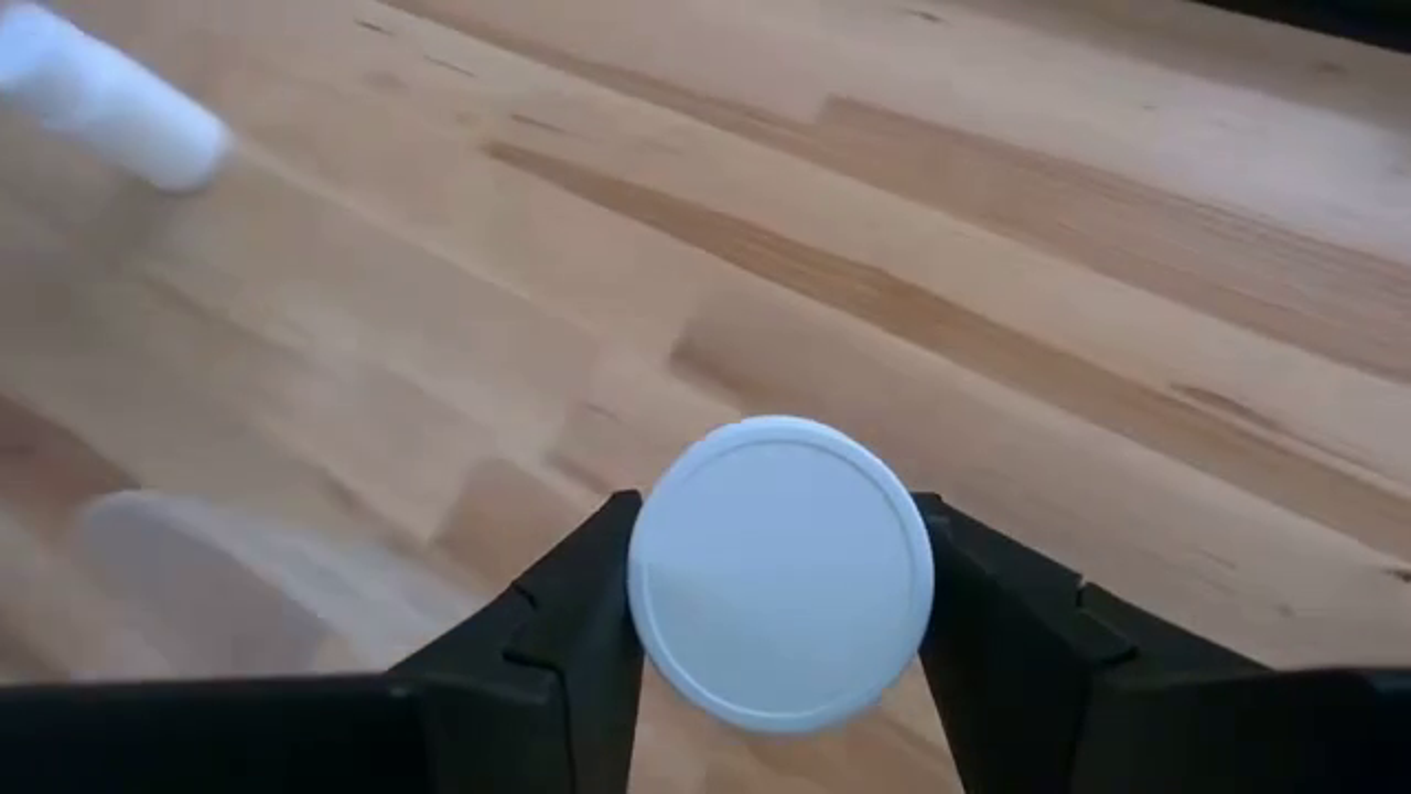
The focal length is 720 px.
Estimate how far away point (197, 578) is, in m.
0.266
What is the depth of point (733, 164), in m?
0.250
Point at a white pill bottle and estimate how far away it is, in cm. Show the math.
Position in the image: (777, 576)
Edge pixels: (664, 475), (896, 678)
Span in the image = √((896 − 664)² + (678 − 475)²) = 308 px
Physical span ≈ 3.5 cm
Distance = focal length × physical span ÷ span in the image = 720 × 3.5 ÷ 308 = 8.2 cm
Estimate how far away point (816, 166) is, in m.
0.242
